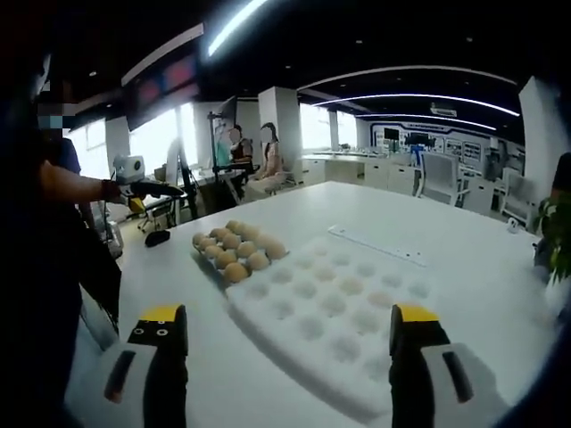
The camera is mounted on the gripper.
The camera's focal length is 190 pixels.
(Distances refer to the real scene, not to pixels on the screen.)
How long would a straight line from the spot at pixel (156,250) to the spot at pixel (368,105) be? Use a full sentence.
=> The straight-line distance between the spot at pixel (156,250) and the spot at pixel (368,105) is 716.1 centimetres.
From the camera, how far is the spot at pixel (153,226)? Use a full sentence.
=> The spot at pixel (153,226) appears at a camera distance of 250.0 centimetres.
How far is the spot at pixel (282,90) from where the picture was taken? Use a full sentence.
=> The spot at pixel (282,90) is at a depth of 376.2 centimetres.
Tell me the distance between the spot at pixel (222,294) and the spot at pixel (282,90). Use a full sentence.
=> The direct distance between the spot at pixel (222,294) and the spot at pixel (282,90) works out to 474.4 centimetres.
Distance of the spot at pixel (351,311) relative to the spot at pixel (153,226)? Use a full sentence.
=> Measured point to point, the spot at pixel (153,226) and the spot at pixel (351,311) are 320.9 centimetres apart.
Tell me if the spot at pixel (156,250) is farther away than the spot at pixel (261,248). (Y/N)
=> Y
Find the distance between the spot at pixel (351,311) and the camera. Use a full sentence.
=> The camera sees the spot at pixel (351,311) at a depth of 22.2 centimetres.
How far from the camera would you say the spot at pixel (368,105) is? Use a full sentence.
=> Measured from the camera, the spot at pixel (368,105) is 531.7 centimetres away.
